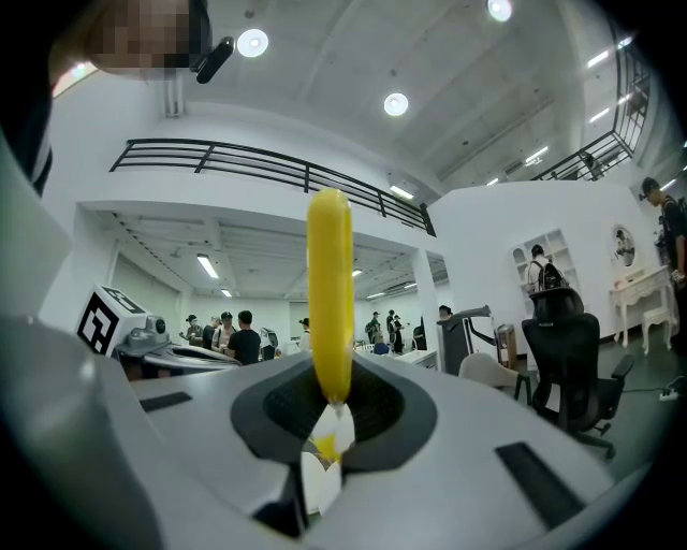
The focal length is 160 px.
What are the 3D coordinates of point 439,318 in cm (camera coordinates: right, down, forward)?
(173.6, 82.9, 256.5)

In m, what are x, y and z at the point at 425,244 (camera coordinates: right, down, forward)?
(1.713, -0.558, 3.071)

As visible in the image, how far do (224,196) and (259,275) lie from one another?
9.776 feet

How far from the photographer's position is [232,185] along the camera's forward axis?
1563 millimetres

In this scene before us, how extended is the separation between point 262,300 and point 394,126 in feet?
23.568

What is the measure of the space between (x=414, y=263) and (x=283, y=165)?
2.867m

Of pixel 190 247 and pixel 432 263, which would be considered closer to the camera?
pixel 190 247

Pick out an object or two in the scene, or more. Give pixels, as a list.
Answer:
- upright yellow stick (330, 291)

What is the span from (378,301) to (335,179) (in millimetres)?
5869

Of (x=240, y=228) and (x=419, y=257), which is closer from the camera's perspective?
(x=240, y=228)

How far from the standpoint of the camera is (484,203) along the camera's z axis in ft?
7.966

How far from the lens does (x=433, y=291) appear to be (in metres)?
2.703

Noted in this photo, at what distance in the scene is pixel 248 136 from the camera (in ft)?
7.701

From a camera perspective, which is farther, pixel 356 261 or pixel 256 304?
pixel 256 304

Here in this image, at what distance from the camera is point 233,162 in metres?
1.834

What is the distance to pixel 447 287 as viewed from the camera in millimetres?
5378

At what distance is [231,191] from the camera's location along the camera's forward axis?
60.60 inches

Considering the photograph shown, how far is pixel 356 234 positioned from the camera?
2.288 m
